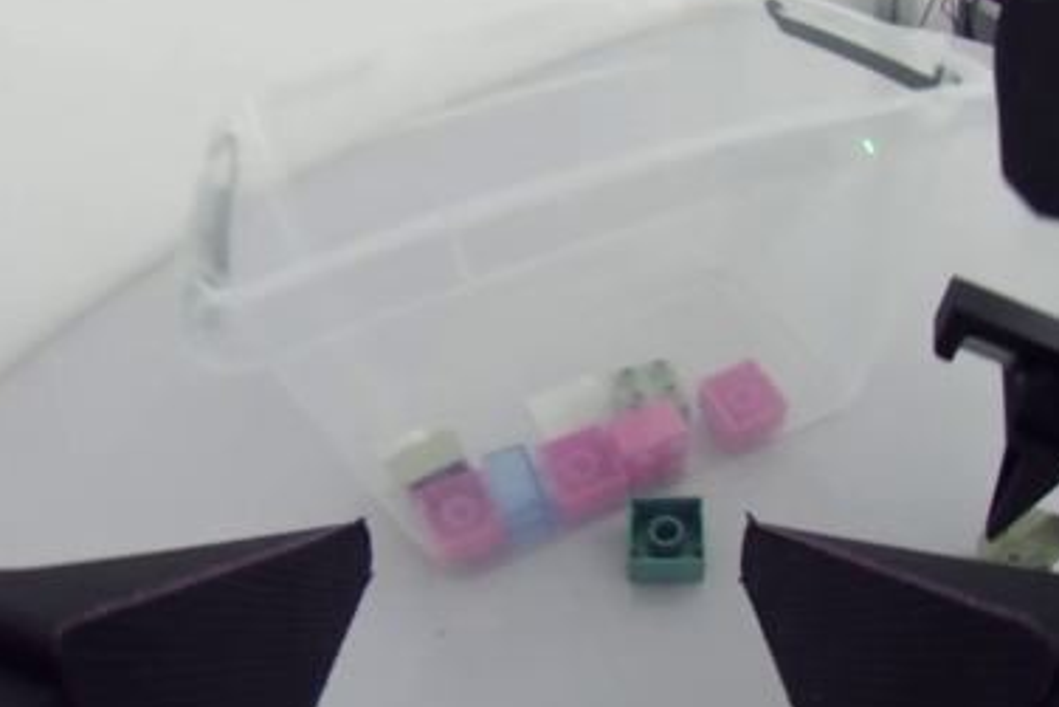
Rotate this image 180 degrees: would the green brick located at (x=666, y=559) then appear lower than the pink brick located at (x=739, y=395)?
no
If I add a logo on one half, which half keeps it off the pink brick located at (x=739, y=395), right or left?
left
